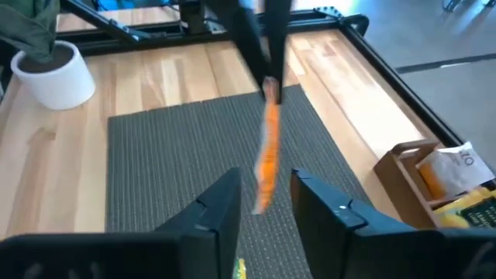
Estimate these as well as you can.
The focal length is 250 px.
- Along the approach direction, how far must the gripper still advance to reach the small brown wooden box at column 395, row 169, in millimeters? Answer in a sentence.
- The gripper's remaining advance to be level with the small brown wooden box at column 395, row 169 is 221 mm.
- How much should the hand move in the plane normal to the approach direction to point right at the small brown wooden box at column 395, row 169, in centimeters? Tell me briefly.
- You'd move 19.8 cm right and 10.8 cm down.
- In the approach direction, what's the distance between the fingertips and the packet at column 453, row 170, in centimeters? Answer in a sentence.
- Ignoring sideways offset, the packet at column 453, row 170 is ahead of the fingertips along the approach axis by 20.3 cm.
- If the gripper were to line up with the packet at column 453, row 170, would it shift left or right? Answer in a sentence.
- In this image, the packet at column 453, row 170 sits on the gripper's right.
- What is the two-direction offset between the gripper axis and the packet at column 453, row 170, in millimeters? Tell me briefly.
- Move the gripper 264 mm right and 100 mm down.
